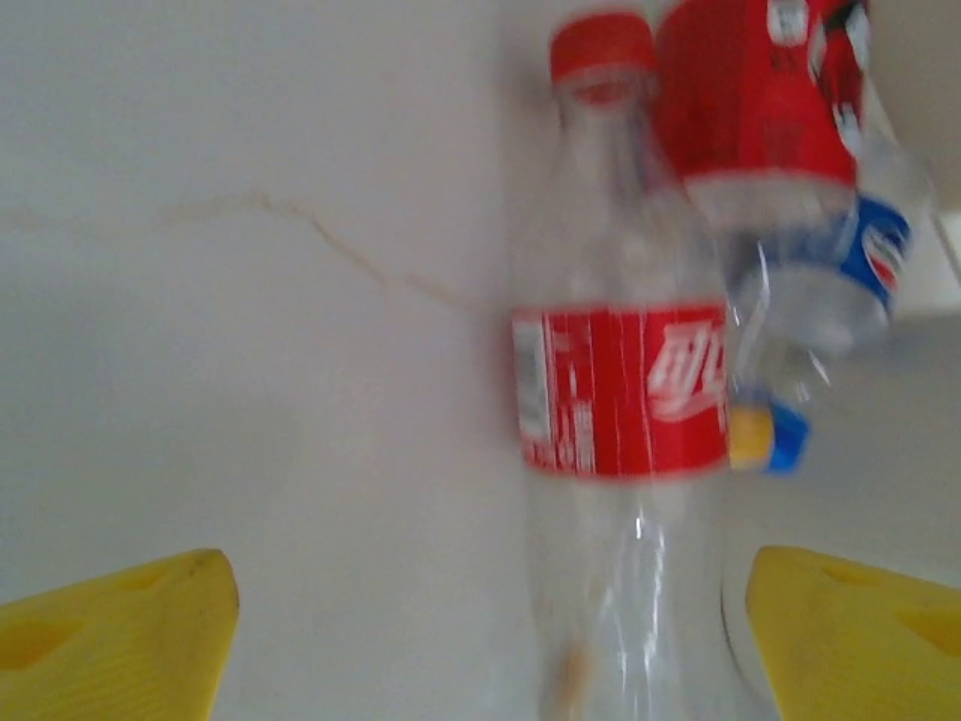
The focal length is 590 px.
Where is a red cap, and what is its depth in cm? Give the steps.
Position in the image: (611, 38)
Opposite edges: (549, 50), (651, 37)
Span in the image = √((651 - 549)² + (50 - 37)²) = 103 px
Physical span ≈ 2.9 cm
Depth = focal length · physical span / span in the image = 590 · 2.9 / 103 = 16.6 cm
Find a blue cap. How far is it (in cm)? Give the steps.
Position in the image: (792, 428)
Opposite edges: (787, 474), (790, 409)
Span in the image = √((790 - 787)² + (474 - 409)²) = 65 px
Physical span ≈ 2.5 cm
Depth = focal length · physical span / span in the image = 590 · 2.5 / 65 = 22.7 cm
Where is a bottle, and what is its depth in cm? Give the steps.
Position in the image: (619, 289)
Opposite edges: (516, 369), (723, 364)
Span in the image = √((723 - 516)² + (369 - 364)²) = 207 px
Physical span ≈ 5.7 cm
Depth = focal length · physical span / span in the image = 590 · 5.7 / 207 = 16.2 cm
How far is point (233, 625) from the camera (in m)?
0.10
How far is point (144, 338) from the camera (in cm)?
13.0
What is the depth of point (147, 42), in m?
0.13
